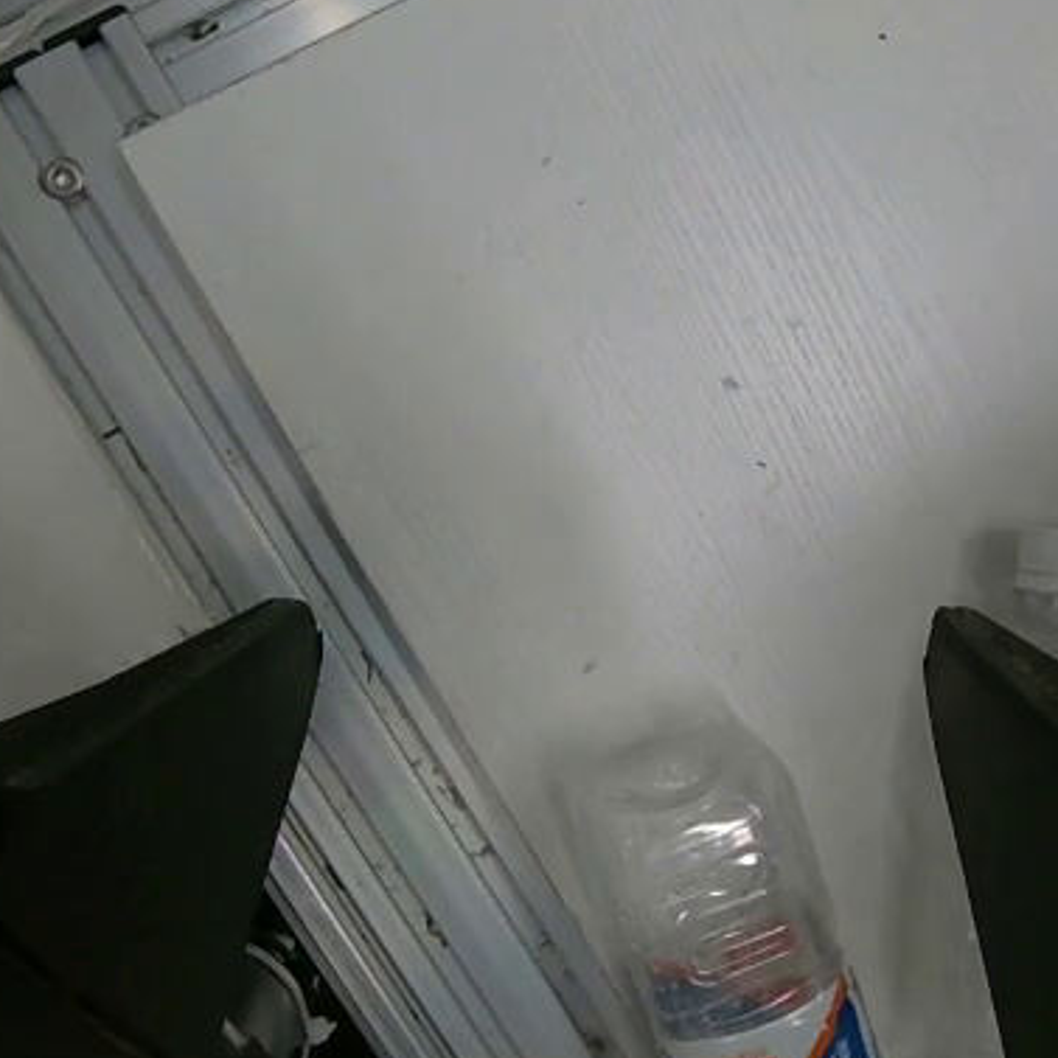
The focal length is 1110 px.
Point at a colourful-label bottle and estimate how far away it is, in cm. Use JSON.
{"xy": [733, 947], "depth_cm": 31.7}
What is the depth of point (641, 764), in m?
0.357
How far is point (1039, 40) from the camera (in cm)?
37.3
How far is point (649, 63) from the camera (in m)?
0.353
